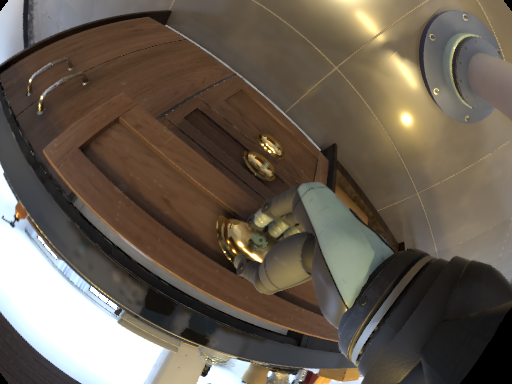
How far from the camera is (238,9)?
508mm

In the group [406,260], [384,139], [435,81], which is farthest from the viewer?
[384,139]

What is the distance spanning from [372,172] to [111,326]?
20.523ft

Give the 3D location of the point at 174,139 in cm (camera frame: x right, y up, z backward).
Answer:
(-9.4, 6.1, -19.9)

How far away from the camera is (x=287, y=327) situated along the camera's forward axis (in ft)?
0.607

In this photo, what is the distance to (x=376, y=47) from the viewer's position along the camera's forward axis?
450 mm

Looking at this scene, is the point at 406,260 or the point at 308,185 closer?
the point at 406,260

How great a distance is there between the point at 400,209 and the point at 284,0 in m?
1.226

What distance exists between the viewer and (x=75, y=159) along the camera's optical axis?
12.1 cm

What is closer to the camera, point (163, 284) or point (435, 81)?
point (163, 284)

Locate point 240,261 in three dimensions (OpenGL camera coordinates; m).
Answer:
(-0.014, -0.062, -0.160)

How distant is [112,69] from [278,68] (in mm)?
614

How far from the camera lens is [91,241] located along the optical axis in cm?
16.3

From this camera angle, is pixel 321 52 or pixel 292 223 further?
pixel 321 52

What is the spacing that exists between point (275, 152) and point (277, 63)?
44.3cm

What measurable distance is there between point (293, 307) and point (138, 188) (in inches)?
8.79

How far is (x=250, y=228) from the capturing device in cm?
18.4

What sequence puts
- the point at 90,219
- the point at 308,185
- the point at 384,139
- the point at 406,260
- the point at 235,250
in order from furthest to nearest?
the point at 384,139, the point at 90,219, the point at 235,250, the point at 308,185, the point at 406,260

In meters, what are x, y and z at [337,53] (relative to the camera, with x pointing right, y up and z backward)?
(0.309, 0.526, -0.535)

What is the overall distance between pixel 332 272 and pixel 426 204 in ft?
4.049

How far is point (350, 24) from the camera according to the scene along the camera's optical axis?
0.429 meters

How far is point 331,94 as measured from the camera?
26.24 inches

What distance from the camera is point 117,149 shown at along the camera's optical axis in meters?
0.160
